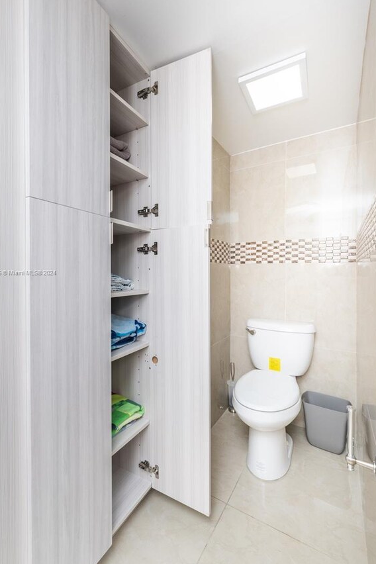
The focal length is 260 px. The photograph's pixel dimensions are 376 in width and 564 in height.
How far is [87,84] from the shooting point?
908mm

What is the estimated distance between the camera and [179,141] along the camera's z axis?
3.97 ft

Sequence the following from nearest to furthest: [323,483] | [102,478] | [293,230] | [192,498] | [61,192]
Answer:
[61,192]
[102,478]
[192,498]
[323,483]
[293,230]

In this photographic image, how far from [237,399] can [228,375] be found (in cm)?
73

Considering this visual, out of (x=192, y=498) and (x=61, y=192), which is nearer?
(x=61, y=192)

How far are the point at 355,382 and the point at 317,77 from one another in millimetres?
1855

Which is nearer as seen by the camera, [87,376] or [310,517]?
[87,376]

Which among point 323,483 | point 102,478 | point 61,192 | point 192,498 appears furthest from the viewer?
point 323,483

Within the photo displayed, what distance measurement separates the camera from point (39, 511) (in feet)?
2.56

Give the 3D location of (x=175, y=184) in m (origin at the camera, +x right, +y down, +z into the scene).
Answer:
(-0.06, -0.47, 1.23)

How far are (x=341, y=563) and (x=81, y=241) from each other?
1596mm

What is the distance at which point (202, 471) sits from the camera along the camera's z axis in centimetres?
120

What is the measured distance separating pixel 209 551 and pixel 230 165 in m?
2.36

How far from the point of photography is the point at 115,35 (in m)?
1.06

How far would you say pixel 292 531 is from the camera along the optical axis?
1.19m

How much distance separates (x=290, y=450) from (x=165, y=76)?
223 cm

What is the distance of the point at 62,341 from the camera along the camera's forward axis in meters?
0.84

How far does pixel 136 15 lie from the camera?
101 centimetres

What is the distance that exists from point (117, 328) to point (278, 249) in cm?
136

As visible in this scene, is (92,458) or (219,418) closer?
(92,458)

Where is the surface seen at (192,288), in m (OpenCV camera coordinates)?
(0.02, 0.03, 1.20)

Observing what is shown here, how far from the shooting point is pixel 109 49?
1.06 metres

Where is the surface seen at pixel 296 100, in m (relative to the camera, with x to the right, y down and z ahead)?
(0.63, -1.06, 1.48)
